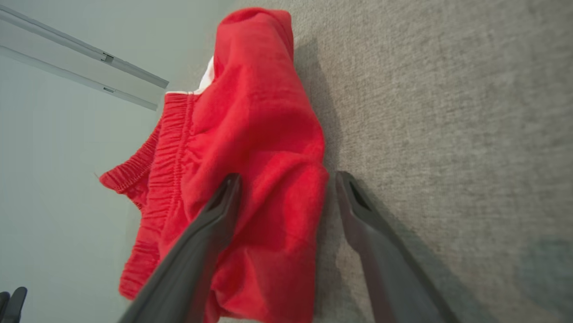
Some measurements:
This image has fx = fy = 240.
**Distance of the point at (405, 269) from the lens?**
Approximately 6.4 centimeters.

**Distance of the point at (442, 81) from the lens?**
Approximately 8.4 centimeters.

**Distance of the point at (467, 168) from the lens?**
Approximately 7.5 centimeters.

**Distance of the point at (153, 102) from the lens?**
Approximately 85.2 centimeters.

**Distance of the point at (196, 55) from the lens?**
Approximately 35.6 centimeters.

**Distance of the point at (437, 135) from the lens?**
Approximately 8.3 centimeters.

